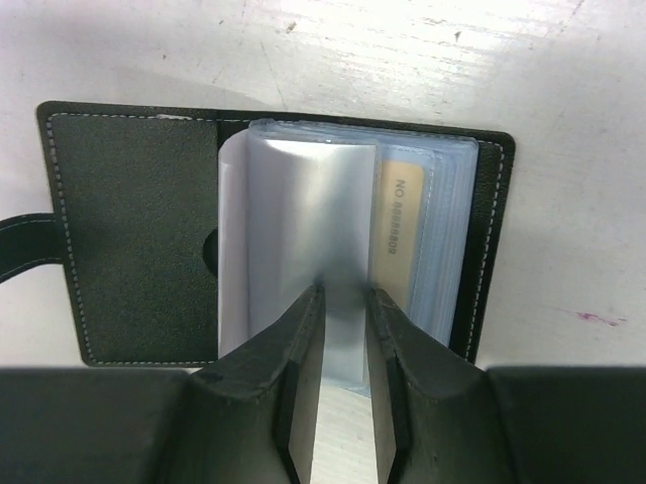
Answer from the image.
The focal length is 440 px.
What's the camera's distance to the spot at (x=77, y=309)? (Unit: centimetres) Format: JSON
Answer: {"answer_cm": 18.3}
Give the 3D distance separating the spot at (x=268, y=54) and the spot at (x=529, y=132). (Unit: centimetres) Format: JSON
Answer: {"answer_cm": 9.0}
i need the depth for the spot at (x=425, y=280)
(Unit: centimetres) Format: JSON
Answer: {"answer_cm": 14.9}
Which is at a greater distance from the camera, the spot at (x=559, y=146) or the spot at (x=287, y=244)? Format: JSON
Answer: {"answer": "spot at (x=287, y=244)"}
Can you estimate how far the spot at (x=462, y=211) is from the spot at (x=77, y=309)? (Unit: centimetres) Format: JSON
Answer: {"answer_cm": 15.6}
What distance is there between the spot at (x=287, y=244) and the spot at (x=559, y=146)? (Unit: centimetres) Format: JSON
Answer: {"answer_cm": 9.3}
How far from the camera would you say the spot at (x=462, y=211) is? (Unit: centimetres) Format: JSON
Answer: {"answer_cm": 14.0}
